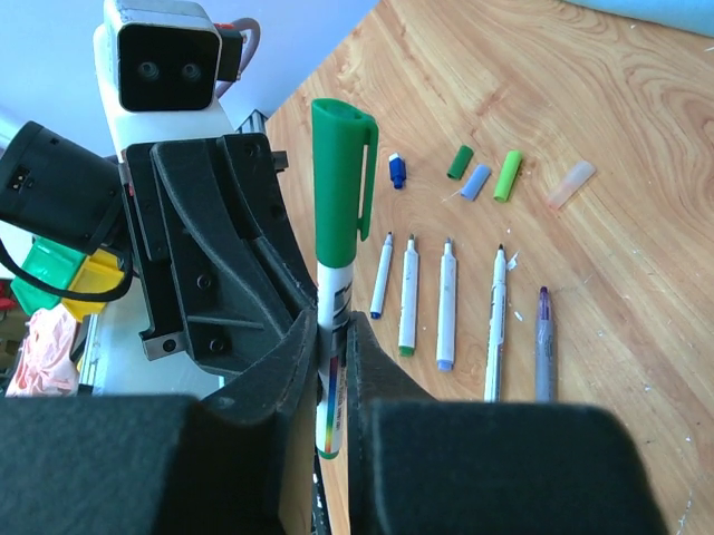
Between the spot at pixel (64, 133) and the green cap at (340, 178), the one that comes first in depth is the green cap at (340, 178).
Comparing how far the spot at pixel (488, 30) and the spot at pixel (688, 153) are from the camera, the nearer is the spot at pixel (688, 153).
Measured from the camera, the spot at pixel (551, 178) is 33 centimetres away.
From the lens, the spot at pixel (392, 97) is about 51 centimetres away.
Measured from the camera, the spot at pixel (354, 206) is 10 centimetres away.
